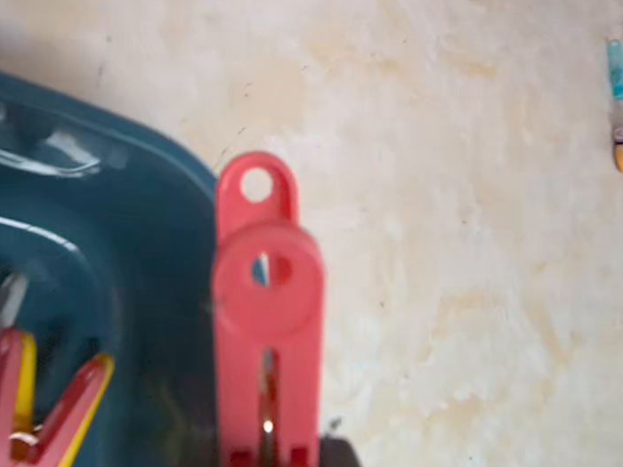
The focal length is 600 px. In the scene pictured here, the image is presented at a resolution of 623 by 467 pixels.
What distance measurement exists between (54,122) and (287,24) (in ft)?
0.547

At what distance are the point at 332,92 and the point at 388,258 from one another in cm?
8.2

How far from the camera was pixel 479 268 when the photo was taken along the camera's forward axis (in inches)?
14.46

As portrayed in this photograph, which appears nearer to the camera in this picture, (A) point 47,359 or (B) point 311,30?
(A) point 47,359

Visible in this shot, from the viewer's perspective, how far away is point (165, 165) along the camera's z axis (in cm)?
14.9

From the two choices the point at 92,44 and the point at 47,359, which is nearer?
the point at 47,359

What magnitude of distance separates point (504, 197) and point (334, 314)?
0.175 m

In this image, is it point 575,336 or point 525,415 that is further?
point 575,336

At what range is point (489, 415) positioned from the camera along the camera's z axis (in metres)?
0.356

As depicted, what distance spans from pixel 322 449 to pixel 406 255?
230 mm

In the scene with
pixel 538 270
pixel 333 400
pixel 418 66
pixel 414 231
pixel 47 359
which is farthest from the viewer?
pixel 538 270

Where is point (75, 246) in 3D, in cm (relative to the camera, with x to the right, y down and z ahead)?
(-7.5, 0.3, 18.7)

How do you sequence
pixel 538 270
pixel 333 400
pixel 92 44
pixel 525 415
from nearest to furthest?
pixel 92 44
pixel 333 400
pixel 525 415
pixel 538 270

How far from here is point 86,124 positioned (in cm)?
13.2

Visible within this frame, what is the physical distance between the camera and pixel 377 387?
0.293 metres

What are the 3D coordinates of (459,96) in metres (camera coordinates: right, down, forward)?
(0.091, -0.082, 0.375)

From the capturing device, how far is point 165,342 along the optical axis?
0.189m

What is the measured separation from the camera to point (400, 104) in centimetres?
33.0

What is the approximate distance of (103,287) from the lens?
0.194 meters

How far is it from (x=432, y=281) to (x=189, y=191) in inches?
8.07

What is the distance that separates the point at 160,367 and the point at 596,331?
375mm

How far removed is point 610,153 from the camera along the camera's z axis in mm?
539

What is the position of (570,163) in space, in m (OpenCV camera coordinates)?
(0.198, -0.054, 0.478)
